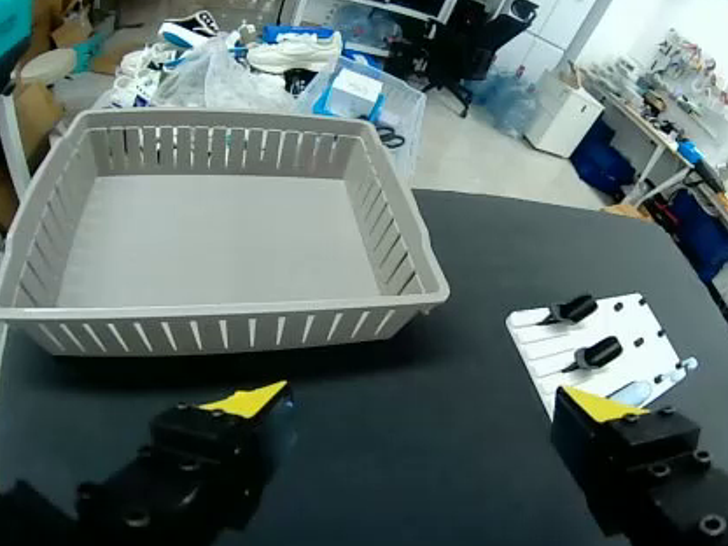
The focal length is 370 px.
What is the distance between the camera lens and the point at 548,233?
0.503m

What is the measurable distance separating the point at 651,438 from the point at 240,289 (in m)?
0.308

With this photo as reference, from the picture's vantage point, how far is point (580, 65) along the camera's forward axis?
108.34 inches

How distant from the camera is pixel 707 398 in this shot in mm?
366

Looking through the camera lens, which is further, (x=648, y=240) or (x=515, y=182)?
(x=515, y=182)

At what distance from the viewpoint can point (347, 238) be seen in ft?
1.265

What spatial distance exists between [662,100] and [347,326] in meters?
3.793

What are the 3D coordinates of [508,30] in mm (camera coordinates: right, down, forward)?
(946, -1708, 2036)

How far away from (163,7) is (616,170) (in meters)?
4.645

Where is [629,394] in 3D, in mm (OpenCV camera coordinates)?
(250, 125, 276)

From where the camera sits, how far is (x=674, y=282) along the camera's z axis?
1.804 ft

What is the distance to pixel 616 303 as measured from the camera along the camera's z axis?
16.53 inches

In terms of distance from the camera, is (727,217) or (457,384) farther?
(727,217)

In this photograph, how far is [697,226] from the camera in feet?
6.333

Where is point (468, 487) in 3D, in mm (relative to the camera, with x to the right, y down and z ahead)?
(74, 170, 247)

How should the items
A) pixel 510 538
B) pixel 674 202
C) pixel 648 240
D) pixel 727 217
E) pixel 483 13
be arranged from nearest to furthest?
pixel 510 538, pixel 648 240, pixel 727 217, pixel 674 202, pixel 483 13

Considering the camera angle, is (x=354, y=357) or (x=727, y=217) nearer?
(x=354, y=357)

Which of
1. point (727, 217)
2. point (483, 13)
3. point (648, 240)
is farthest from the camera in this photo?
point (483, 13)

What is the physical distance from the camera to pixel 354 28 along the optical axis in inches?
103.25

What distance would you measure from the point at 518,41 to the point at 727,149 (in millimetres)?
2151

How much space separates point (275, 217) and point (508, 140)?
276.9cm

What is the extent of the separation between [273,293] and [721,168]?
133.91 inches

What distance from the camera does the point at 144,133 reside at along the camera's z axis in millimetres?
320
